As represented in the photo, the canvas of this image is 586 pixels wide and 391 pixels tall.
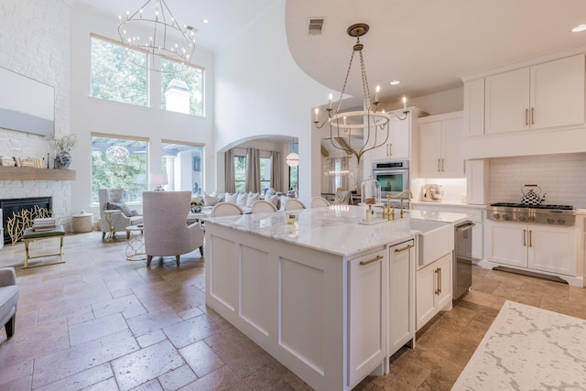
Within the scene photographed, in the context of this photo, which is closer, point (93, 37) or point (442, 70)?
point (442, 70)

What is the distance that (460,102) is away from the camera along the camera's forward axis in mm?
4535

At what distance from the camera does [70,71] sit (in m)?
6.69

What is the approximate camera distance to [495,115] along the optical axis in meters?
3.77

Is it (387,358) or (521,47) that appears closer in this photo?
(387,358)

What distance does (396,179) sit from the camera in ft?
15.6

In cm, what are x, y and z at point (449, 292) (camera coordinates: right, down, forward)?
(148, 92, 258)

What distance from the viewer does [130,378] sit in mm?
1701

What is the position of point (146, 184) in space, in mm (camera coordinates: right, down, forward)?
(-4379, -327, 8125)

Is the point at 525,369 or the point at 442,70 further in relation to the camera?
the point at 442,70

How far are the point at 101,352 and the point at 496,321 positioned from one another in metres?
3.22

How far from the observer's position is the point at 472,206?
157 inches

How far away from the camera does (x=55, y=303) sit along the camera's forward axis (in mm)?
2744

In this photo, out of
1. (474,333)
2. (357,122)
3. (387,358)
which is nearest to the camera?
(387,358)

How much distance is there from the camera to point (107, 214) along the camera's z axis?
5578mm

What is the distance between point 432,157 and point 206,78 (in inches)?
309

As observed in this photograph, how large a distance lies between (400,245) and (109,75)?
883 cm

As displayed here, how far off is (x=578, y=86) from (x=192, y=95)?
30.1ft

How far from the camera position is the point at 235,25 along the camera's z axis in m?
7.72

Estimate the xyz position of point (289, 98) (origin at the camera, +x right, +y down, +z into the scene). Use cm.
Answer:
(-8, -230, 647)

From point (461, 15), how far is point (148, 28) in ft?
28.5

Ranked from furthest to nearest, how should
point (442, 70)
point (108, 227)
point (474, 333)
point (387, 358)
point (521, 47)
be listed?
point (108, 227)
point (442, 70)
point (521, 47)
point (474, 333)
point (387, 358)

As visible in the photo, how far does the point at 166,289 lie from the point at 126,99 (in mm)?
6809
